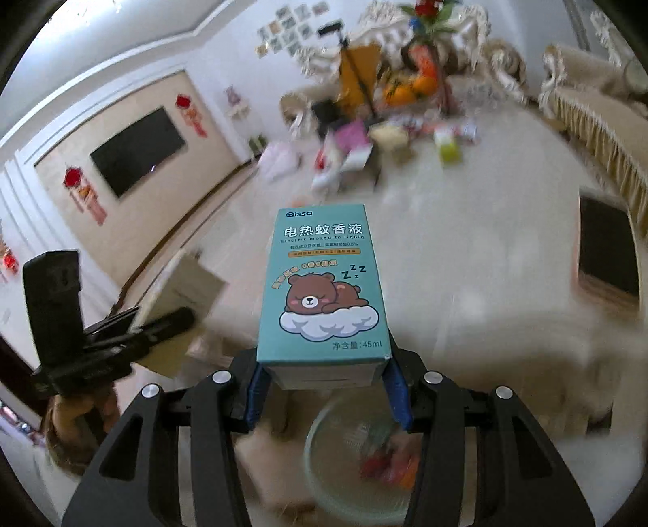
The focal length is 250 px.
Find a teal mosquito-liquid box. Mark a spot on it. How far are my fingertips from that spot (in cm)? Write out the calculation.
Where the fingertips would meet: at (329, 335), depth ≈ 12.9 cm
Teal mosquito-liquid box: at (322, 332), depth ≈ 8.5 cm
Ahead = object depth - fingertip depth = 8.5 - 12.9 = -4.4 cm
Right of the fingertips ≈ -0.3 cm
Down from the fingertips ≈ -1.4 cm
Distance = √(ahead² + right² + down²) = √((-4.4)² + (-0.3)² + (-1.4)²) = 4.6 cm
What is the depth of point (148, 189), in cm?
232.2
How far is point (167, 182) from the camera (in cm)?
253.1
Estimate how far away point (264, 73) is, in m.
2.545
